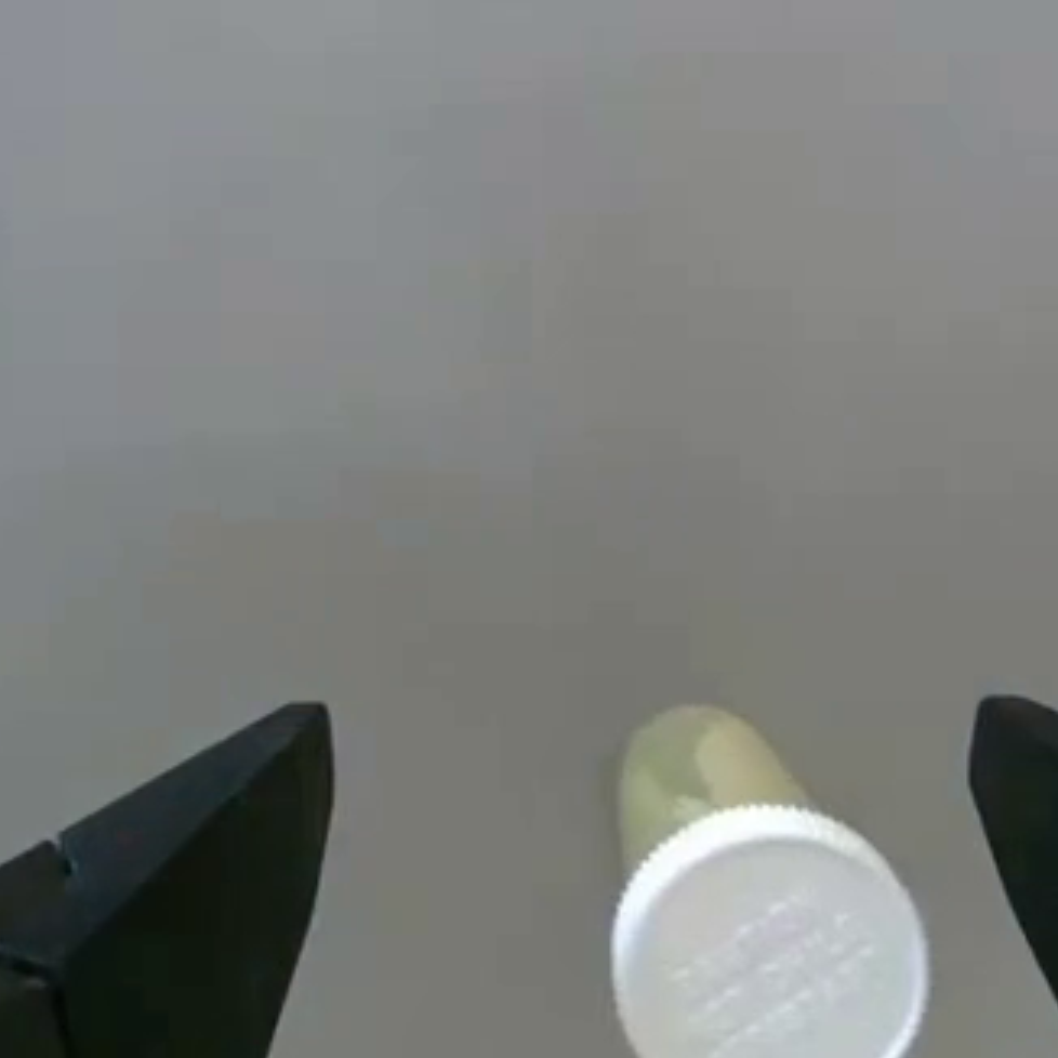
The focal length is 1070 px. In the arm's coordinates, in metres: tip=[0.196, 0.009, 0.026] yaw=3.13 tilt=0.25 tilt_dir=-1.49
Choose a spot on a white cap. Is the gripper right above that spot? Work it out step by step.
White cap: pixel (767, 926)
Going straight down, the gripper lands at: (673, 760)
Offset right in the image ≈ 0.005 m
Offset up in the image ≈ -0.007 m
Image right, in the arm's axes = (cos(yaw), sin(yaw)) = (cos(3.13), sin(3.13)) = (-1.000, 0.012)
Image up, in the arm's axes = (-sin(yaw), cos(yaw)) = (-0.012, -1.000)
Move = offset right * image right + offset up * image up = 0.005 * (-1.000, 0.012) + (-0.007) * (-0.012, -1.000) = (-0.005, 0.007) m
New position = tip + move = (0.196, 0.009) + (-0.005, 0.007) = (0.191, 0.016) m
Distance to move = sqrt((-0.005)^2 + 0.007^2) = 0.009 m
Lined up (within 0.02 m)? 0.009 < 0.02, so yes
